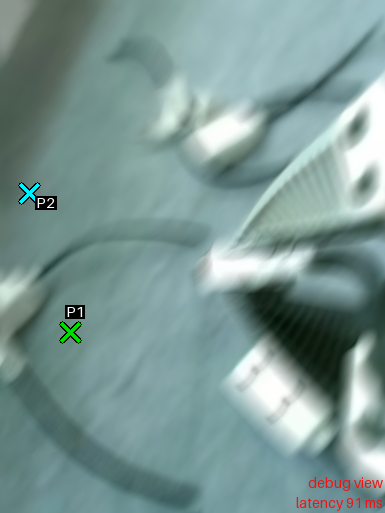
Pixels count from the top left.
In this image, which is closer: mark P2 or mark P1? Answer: mark P1
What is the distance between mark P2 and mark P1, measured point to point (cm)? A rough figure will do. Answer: 14
